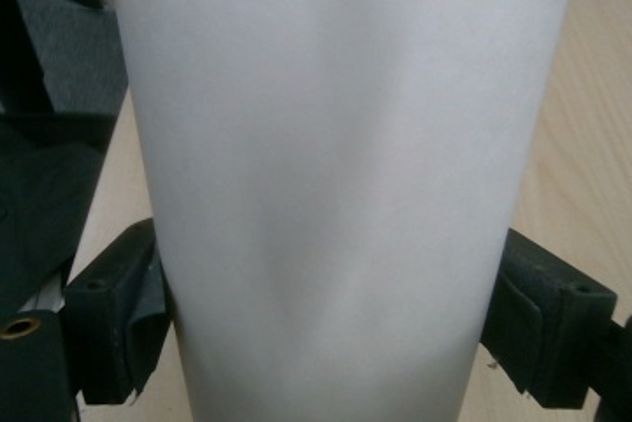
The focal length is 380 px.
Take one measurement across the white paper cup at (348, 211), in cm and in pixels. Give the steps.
Actual span ~ 5.8 cm
Edges: (153, 211), (511, 211)
Span in the image = 511 - 153 = 358 px
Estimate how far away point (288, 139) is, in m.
0.047
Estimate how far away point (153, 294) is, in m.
0.072
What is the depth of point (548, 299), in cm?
6.8
